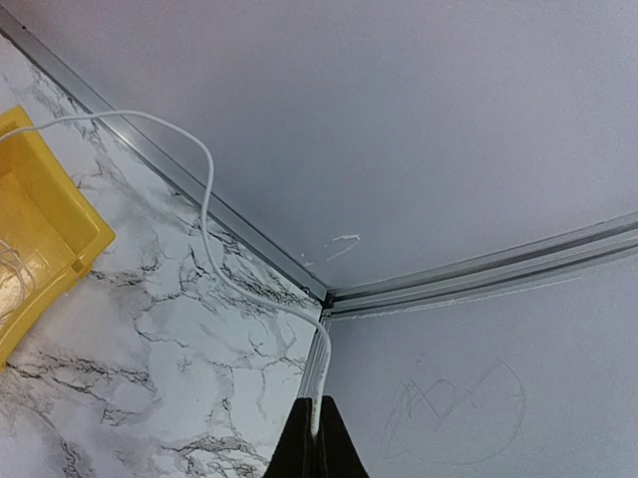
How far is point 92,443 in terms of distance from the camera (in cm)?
20.2

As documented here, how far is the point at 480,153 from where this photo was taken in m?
0.255

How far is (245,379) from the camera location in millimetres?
332

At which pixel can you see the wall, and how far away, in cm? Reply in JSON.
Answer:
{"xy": [399, 119], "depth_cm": 25.2}

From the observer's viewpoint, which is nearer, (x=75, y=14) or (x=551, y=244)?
(x=75, y=14)

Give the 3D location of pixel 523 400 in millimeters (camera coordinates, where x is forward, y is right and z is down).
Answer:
(255, 200, 155)

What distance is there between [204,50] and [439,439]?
0.413 m

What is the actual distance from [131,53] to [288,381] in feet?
1.240

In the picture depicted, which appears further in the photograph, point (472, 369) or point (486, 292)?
point (486, 292)

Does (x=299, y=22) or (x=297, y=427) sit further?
(x=299, y=22)

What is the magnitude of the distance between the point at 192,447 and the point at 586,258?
43.2 cm

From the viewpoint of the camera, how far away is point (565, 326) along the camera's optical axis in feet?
0.874

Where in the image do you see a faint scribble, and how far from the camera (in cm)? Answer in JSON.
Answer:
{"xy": [454, 413], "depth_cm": 29.5}

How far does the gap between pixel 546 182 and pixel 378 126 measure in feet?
0.528

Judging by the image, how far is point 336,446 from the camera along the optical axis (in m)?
0.066

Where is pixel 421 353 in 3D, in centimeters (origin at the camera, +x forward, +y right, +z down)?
(36.8, 12.8, 13.5)

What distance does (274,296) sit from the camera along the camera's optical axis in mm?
396

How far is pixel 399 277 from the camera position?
0.423 meters

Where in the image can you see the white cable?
(209,184)

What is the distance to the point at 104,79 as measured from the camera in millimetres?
276
